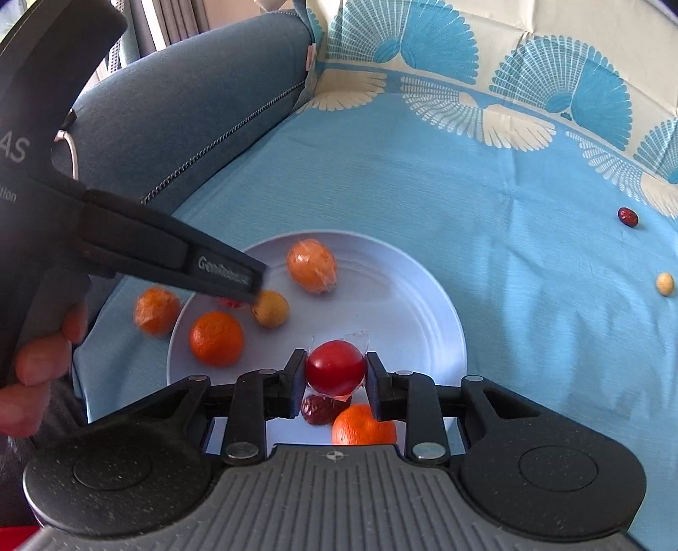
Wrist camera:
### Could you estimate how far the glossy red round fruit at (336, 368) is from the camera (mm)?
Depth: 122mm.

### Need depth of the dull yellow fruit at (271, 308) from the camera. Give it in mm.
Estimated at 217mm.

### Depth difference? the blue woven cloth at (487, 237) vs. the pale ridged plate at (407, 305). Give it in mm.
The gap is 50mm.

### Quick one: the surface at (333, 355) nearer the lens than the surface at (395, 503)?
no

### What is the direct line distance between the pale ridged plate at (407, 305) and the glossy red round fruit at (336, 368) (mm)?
Somewhere around 116mm.

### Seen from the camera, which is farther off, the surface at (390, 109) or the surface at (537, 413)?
Probably the surface at (390, 109).

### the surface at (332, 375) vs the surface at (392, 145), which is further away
The surface at (392, 145), it's more distant.

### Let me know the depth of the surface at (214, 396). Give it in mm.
Approximately 86mm.

